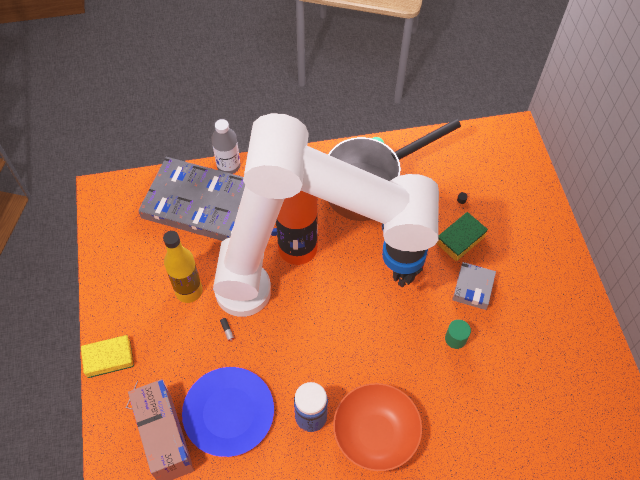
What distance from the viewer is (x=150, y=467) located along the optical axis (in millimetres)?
1338

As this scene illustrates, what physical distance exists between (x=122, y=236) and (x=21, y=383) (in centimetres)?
89.1

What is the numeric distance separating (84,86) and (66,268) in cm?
80.3

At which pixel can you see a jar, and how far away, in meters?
(310, 407), 1.364 meters

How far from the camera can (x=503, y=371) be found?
153.2cm

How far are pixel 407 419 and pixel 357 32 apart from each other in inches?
78.38

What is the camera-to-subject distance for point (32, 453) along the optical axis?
2.188 meters

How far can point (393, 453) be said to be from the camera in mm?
1437

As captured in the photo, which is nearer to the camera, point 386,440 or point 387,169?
point 386,440

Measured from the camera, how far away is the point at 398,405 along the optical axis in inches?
58.00

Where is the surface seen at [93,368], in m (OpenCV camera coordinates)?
(-0.457, 0.259, 1.500)

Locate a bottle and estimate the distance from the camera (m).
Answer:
(297,228), 1.517 m

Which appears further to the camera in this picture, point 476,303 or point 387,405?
point 476,303

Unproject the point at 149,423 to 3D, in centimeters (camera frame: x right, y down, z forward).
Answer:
(-31.6, 34.0, 137.8)

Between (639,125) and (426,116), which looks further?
(426,116)

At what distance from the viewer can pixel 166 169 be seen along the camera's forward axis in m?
1.741

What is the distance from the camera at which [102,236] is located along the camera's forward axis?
5.537 ft

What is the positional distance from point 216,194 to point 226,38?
1508 millimetres

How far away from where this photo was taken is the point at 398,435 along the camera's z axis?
4.788ft
